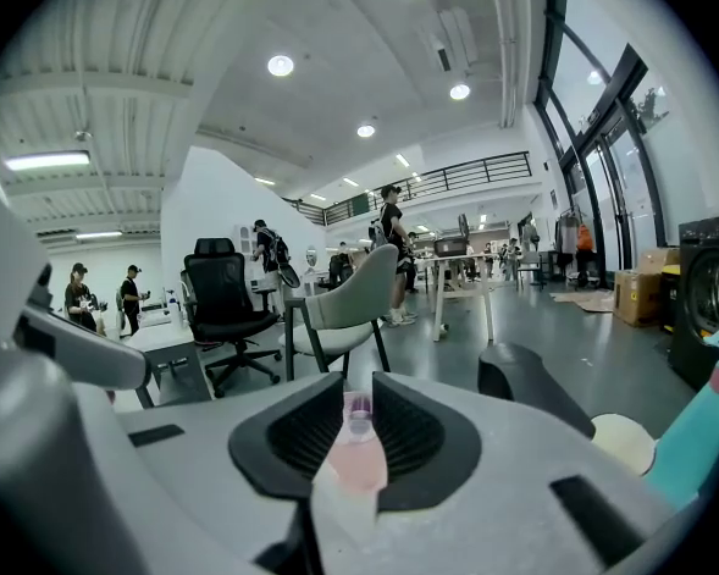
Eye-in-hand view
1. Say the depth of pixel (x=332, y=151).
6.14 meters
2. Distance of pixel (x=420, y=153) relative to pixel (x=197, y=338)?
7.62 meters
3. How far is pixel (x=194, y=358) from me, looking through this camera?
0.75 meters
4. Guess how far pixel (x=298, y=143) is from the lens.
5.39 meters
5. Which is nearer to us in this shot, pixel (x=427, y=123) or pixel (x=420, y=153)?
Pixel (x=427, y=123)
